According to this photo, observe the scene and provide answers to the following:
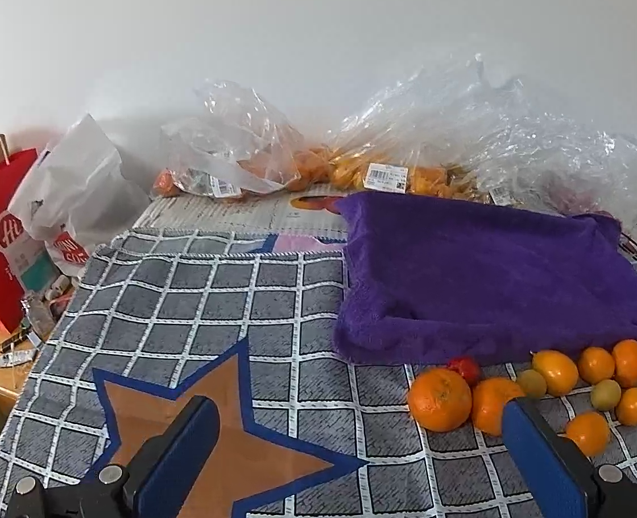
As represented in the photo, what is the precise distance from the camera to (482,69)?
358 millimetres

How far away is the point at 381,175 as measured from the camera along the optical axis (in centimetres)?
45.1

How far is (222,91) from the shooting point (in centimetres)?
32.4

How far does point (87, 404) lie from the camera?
0.196 metres

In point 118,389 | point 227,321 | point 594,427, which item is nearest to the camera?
point 594,427

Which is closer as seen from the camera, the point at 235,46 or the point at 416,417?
the point at 416,417

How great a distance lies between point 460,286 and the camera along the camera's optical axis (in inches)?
12.15

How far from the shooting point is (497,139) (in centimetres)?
42.0

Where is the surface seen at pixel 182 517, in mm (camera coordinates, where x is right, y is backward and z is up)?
(-81, -144, -137)

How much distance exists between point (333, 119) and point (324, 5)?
0.605 feet

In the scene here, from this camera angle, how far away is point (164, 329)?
0.872 feet

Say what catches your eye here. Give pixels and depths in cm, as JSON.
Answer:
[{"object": "purple towel", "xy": [492, 276], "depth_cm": 32.3}]

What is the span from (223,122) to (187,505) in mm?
330

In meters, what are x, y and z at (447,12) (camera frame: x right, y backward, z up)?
(0.170, -0.396, 0.372)

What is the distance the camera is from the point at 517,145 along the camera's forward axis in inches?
15.72

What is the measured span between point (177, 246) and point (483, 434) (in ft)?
1.077

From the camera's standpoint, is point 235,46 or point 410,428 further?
point 235,46

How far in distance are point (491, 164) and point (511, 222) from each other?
89 mm
